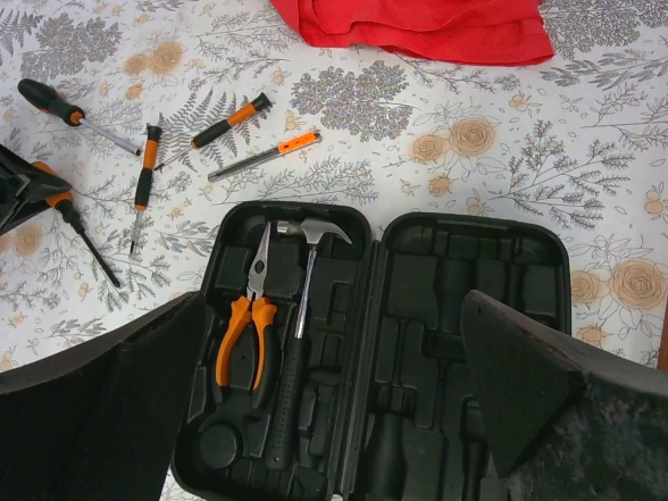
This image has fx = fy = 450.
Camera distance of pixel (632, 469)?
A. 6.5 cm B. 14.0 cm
A.
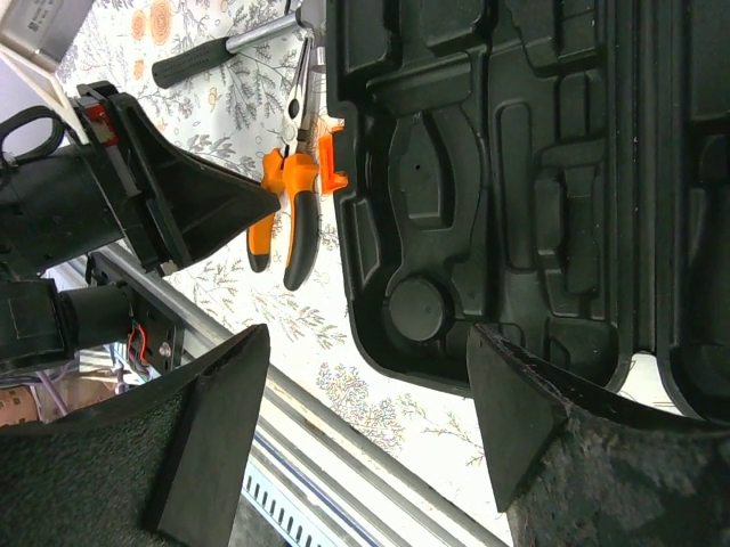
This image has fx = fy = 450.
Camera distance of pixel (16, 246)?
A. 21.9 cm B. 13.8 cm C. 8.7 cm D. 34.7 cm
A.
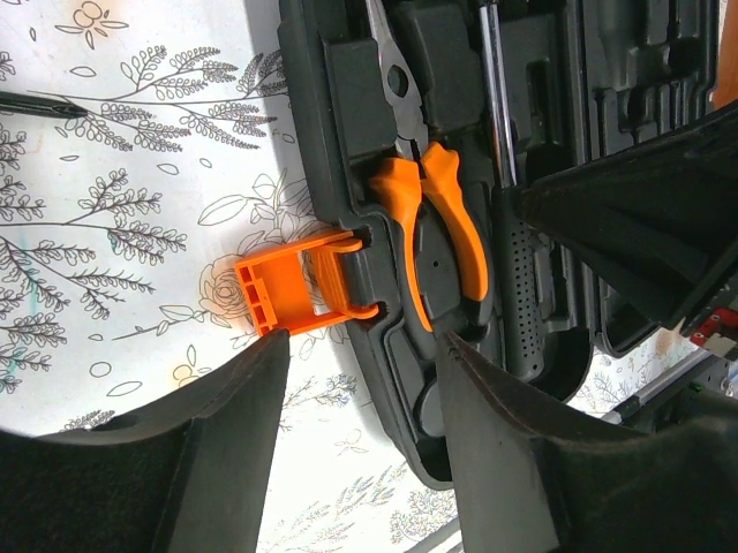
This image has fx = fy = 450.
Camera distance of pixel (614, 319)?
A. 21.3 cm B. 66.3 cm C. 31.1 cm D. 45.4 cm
C.
